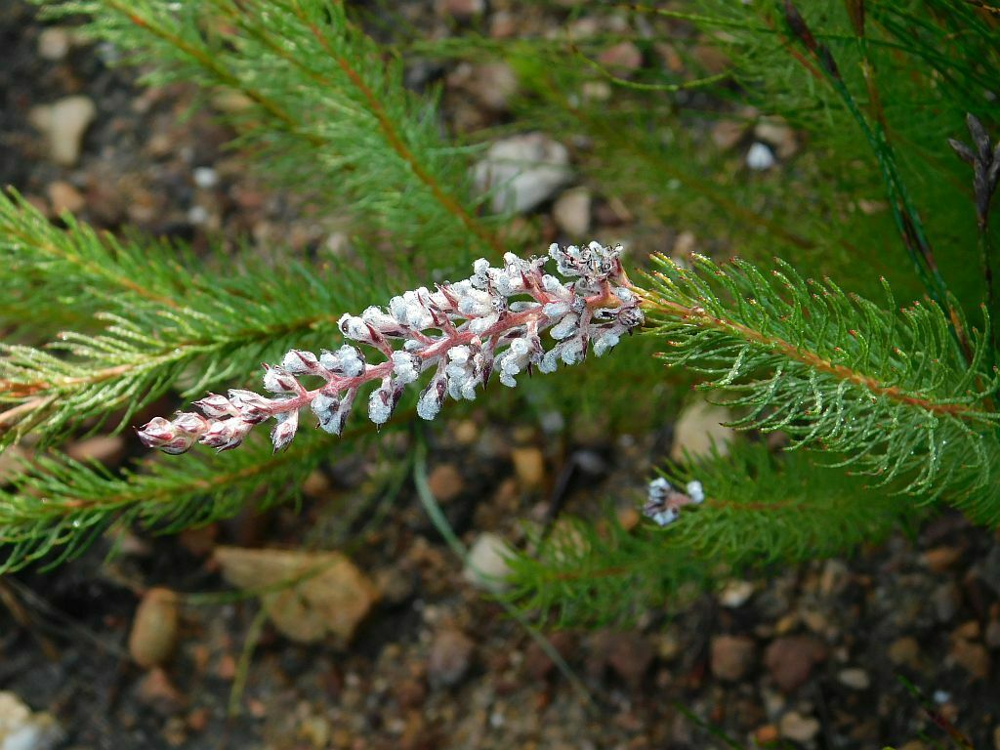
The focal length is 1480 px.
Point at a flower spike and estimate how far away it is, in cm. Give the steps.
Pixel: (429, 342)
Edge pixels: (145, 442), (625, 282)
Size in the image = √((625 - 145)² + (442 - 282)²) = 506 px
True size ≈ 8.1 cm
Depth = focal length × true size / size in the image = 1480 × 8.1 / 506 = 23.7 cm
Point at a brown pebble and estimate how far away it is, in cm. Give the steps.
Pixel: (154, 628)
Edge pixels: (145, 666), (163, 588)
Size in the image = √((163 - 145)² + (666 - 588)²) = 80 px
True size ≈ 2.2 cm
Depth = focal length × true size / size in the image = 1480 × 2.2 / 80 = 40.7 cm
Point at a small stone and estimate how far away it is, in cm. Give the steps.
Pixel: (302, 590)
Edge pixels: (214, 558), (366, 612)
Size in the image = √((366 - 214)² + (612 - 558)²) = 161 px
True size ≈ 4.5 cm
Depth = focal length × true size / size in the image = 1480 × 4.5 / 161 = 41.4 cm
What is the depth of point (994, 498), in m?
0.279
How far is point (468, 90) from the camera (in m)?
0.472
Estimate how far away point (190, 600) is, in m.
0.423
